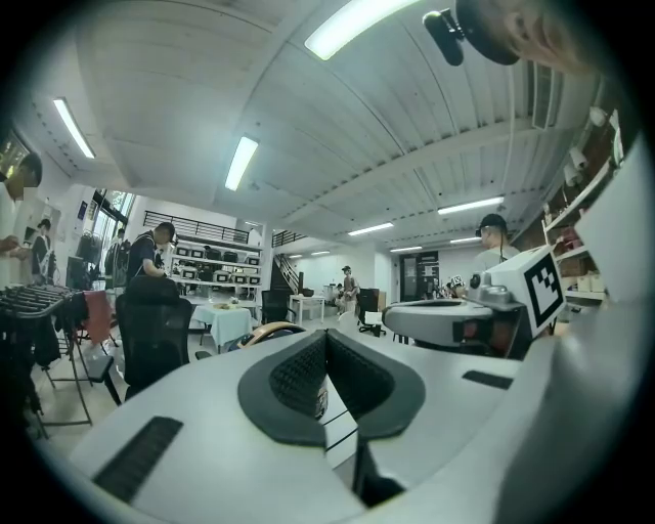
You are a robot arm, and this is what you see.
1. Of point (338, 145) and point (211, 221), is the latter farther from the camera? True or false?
true
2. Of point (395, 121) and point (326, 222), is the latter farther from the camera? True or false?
true
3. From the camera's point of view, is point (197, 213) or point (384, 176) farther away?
point (197, 213)
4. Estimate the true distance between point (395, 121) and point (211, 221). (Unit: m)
8.74 m
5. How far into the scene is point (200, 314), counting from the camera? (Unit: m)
1.85 m
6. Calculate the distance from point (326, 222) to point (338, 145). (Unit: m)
2.61 m
